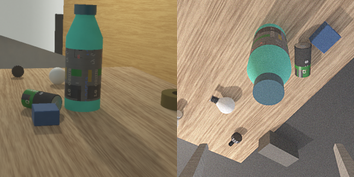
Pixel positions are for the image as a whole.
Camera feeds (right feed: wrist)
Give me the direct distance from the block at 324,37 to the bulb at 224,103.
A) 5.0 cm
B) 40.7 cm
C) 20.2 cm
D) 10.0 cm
C)
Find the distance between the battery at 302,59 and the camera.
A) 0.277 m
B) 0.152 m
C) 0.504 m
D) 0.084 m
A)
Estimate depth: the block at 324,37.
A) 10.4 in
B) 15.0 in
A)
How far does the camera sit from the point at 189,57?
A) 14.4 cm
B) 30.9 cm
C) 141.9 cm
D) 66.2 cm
B)
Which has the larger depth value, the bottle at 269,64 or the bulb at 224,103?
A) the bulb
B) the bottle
A)
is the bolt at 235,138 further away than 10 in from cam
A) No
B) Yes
B)
